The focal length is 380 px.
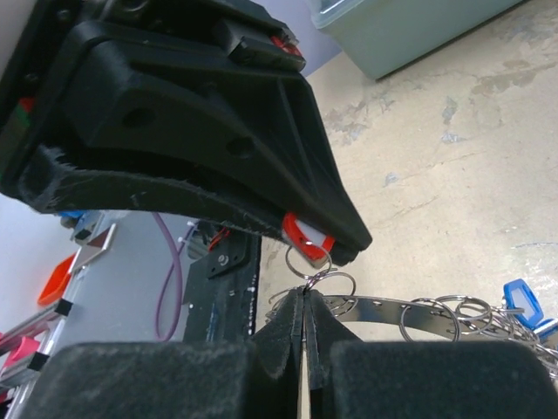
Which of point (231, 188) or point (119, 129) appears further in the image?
point (231, 188)

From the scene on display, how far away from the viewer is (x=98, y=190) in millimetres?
110

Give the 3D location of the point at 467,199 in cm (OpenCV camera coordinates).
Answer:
(16.0, -0.9, 30.8)

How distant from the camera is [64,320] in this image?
0.77 meters

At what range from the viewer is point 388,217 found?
35.7 cm

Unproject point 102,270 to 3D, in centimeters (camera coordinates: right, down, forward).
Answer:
(-35.2, 12.2, 78.4)

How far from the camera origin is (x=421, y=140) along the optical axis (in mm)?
384

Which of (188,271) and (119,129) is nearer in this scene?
(119,129)

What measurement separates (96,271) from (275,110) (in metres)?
0.78

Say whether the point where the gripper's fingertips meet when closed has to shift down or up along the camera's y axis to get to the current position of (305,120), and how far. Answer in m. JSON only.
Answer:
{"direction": "up", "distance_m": 0.066}

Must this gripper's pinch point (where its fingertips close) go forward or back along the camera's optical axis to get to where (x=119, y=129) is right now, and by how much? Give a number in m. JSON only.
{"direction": "back", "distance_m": 0.057}

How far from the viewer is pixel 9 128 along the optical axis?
0.335 feet

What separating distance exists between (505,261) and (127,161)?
25.8cm

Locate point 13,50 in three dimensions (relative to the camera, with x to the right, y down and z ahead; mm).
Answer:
(-61, -37, 92)

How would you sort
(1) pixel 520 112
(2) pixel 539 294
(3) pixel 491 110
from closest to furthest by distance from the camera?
(2) pixel 539 294 → (1) pixel 520 112 → (3) pixel 491 110

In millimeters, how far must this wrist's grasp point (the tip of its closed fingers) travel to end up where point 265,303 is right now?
273

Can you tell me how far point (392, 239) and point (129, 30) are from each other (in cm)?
29.2

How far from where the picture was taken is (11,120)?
101 millimetres

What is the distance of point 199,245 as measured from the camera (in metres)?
0.56

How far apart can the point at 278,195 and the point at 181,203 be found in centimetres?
3.2

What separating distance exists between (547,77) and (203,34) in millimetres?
334

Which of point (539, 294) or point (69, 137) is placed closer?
point (69, 137)

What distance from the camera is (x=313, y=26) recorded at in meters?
0.63

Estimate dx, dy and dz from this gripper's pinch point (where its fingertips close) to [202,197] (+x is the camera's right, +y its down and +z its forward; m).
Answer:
(-0.035, -0.032, -0.019)

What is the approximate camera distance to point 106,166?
10.6cm

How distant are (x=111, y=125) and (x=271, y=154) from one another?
0.05m

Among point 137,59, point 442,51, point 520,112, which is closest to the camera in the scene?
point 137,59
